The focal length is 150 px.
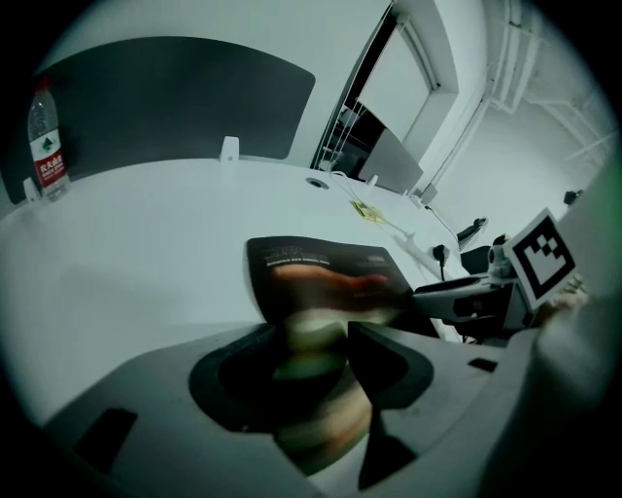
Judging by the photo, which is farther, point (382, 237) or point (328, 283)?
point (382, 237)

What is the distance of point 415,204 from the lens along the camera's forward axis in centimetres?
95.4

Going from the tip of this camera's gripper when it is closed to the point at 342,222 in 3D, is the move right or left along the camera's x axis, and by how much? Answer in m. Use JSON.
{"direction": "right", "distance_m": 0.050}

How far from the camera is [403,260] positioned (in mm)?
267

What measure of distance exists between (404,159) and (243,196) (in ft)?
2.827

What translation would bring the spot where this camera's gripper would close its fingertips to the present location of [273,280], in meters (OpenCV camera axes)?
(-0.044, -0.024, 0.020)

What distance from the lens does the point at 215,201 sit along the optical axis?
181mm

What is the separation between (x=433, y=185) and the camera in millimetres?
1587

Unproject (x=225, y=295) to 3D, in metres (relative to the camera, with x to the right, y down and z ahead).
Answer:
(-0.074, 0.040, 0.111)

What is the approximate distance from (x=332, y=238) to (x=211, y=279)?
0.168 meters

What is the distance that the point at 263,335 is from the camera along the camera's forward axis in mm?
68

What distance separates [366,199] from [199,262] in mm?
468

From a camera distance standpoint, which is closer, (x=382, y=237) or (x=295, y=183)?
(x=382, y=237)

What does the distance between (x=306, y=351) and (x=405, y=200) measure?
3.459 feet

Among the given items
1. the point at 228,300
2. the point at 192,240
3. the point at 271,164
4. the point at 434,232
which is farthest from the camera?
the point at 434,232

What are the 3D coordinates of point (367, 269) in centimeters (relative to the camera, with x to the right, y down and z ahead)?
(7.7, 3.0, 19.3)

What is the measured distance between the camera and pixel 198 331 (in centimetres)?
8.4

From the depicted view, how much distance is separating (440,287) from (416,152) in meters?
1.277

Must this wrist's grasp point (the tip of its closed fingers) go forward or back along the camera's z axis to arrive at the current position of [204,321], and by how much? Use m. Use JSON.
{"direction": "back", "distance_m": 0.020}

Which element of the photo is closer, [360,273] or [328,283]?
[328,283]

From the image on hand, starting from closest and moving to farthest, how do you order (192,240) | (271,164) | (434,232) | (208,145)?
1. (192,240)
2. (208,145)
3. (271,164)
4. (434,232)

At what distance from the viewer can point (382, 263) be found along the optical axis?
22.2 cm

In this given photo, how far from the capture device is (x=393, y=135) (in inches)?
18.85

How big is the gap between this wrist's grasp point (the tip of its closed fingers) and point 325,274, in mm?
53

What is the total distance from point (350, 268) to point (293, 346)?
0.370 ft

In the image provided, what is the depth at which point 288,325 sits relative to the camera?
0.109 m

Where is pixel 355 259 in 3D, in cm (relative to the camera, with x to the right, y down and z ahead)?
(6.0, 1.5, 20.0)
